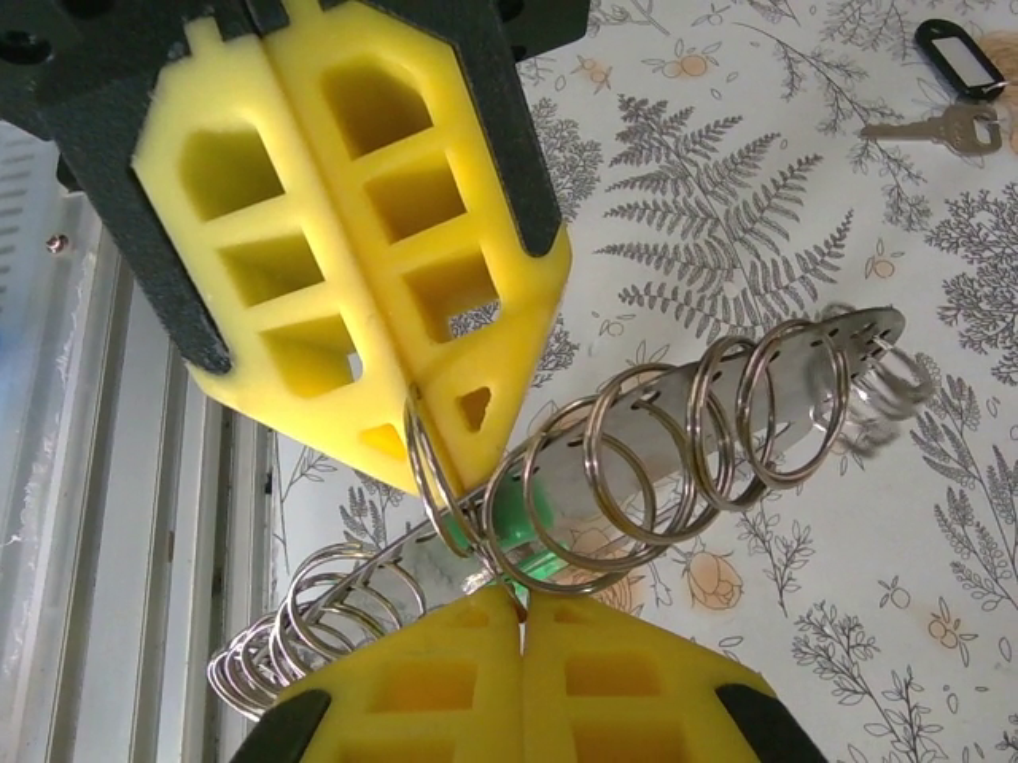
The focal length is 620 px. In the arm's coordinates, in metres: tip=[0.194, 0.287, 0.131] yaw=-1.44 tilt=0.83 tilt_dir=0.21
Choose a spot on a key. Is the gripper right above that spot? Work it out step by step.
Key: at (951, 127)
Where the gripper would land: (550, 626)
Gap right in the picture: about 0.174 m
Gap up in the picture: about 0.188 m
Picture right, in the arm's axes = (cos(yaw), sin(yaw)) = (cos(-1.44), sin(-1.44)) = (0.130, -0.991)
Picture up, in the arm's axes = (-sin(yaw), cos(yaw)) = (0.991, 0.130)
Move = gap right * picture right + gap up * picture up = 0.174 * (0.130, -0.991) + 0.188 * (0.991, 0.130) = (0.209, -0.148) m
Goal = tip + move = (0.194, 0.287) + (0.209, -0.148) = (0.403, 0.139) m
Distance to move = sqrt(0.209^2 + (-0.148)^2) = 0.256 m
Lined up (within 0.02 m)? 0.256 >= 0.02, so no
